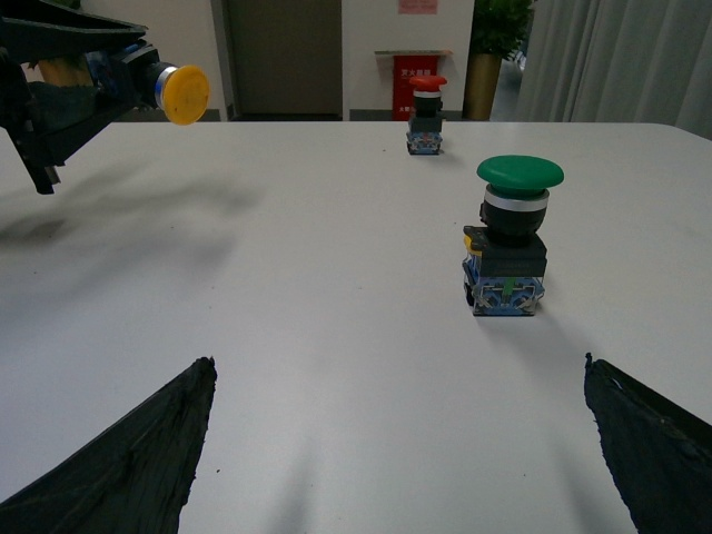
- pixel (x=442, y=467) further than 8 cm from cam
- Yes.
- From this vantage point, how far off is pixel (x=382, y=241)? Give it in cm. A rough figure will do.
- 31 cm or so.
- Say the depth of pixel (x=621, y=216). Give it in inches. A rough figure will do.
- About 14 in from the camera.
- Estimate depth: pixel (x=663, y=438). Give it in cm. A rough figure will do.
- Pixel (x=663, y=438) sits about 8 cm away.
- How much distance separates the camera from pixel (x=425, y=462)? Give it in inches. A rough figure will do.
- It's roughly 7 in from the lens.
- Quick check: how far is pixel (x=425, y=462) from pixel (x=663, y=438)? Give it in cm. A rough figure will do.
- I get 10 cm.
